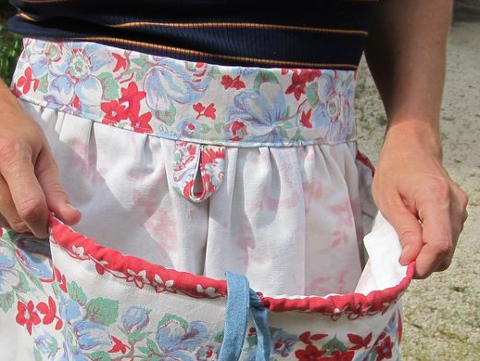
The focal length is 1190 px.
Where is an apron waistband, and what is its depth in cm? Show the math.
Position in the image: (189, 96)
Edge pixels: (14, 74), (353, 116)
Apparent size = √((353 − 14)² + (116 − 74)²) = 342 px
Real size ≈ 28.3 cm
Distance from the camera = focal length × real size ÷ apparent size = 1190 × 28.3 ÷ 342 = 98.5 cm
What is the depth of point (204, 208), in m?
0.981
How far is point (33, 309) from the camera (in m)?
0.970
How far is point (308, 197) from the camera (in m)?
0.999
